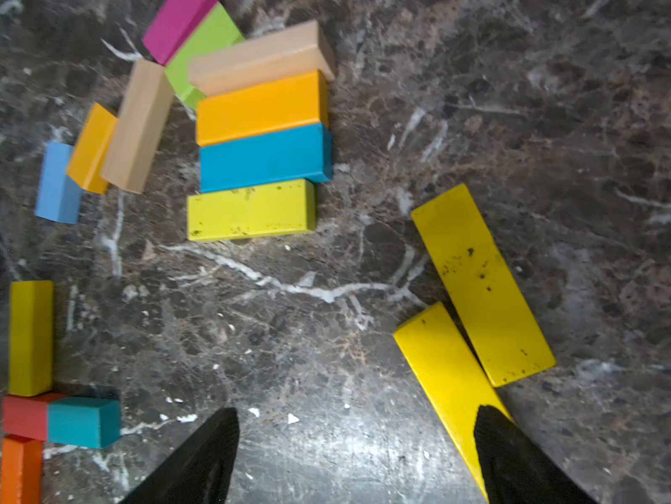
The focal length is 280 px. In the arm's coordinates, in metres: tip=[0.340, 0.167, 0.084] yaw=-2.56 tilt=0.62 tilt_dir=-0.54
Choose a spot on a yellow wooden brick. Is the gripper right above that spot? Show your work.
Yellow wooden brick: pixel (455, 384)
Where the gripper would land: (390, 364)
Gap right in the image ≈ 0.035 m
Gap up in the image ≈ -0.003 m
Image right, in the arm's axes = (cos(yaw), sin(yaw)) = (cos(-2.56), sin(-2.56)) = (-0.836, -0.549)
Image up, in the arm's axes = (-sin(yaw), cos(yaw)) = (0.549, -0.836)
Move = gap right × image right + gap up × image up = 0.035 × (-0.836, -0.549) + (-0.003) × (0.549, -0.836) = (-0.031, -0.017) m
Target = tip + move = (0.340, 0.167) + (-0.031, -0.017) = (0.309, 0.150) m
Length of the move = √((-0.031)² + (-0.017)²) = 0.035 m
Lined up (within 0.02 m)? 0.035 ≥ 0.02, so no
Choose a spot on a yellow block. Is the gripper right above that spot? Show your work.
Yellow block: pixel (503, 329)
Where the gripper would land: (390, 364)
Gap right in the image ≈ 0.057 m
Gap up in the image ≈ 0.023 m
Image right, in the arm's axes = (cos(yaw), sin(yaw)) = (cos(-2.56), sin(-2.56)) = (-0.836, -0.549)
Image up, in the arm's axes = (-sin(yaw), cos(yaw)) = (0.549, -0.836)
Move = gap right × image right + gap up × image up = 0.057 × (-0.836, -0.549) + 0.023 × (0.549, -0.836) = (-0.035, -0.051) m
Target = tip + move = (0.340, 0.167) + (-0.035, -0.051) = (0.305, 0.116) m
Length of the move = √((-0.035)² + (-0.051)²) = 0.062 m
Lined up (within 0.02 m)? 0.062 ≥ 0.02, so no
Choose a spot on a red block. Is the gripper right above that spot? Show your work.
Red block: pixel (24, 412)
Where the gripper would land: (390, 364)
Gap right in the image ≈ -0.306 m
Gap up in the image ≈ -0.059 m
Image right, in the arm's axes = (cos(yaw), sin(yaw)) = (cos(-2.56), sin(-2.56)) = (-0.836, -0.549)
Image up, in the arm's axes = (-sin(yaw), cos(yaw)) = (0.549, -0.836)
Move = gap right × image right + gap up × image up = -0.306 × (-0.836, -0.549) + (-0.059) × (0.549, -0.836) = (0.223, 0.217) m
Target = tip + move = (0.340, 0.167) + (0.223, 0.217) = (0.563, 0.384) m
Length of the move = √(0.223² + 0.217²) = 0.311 m
Lined up (within 0.02 m)? 0.311 ≥ 0.02, so no
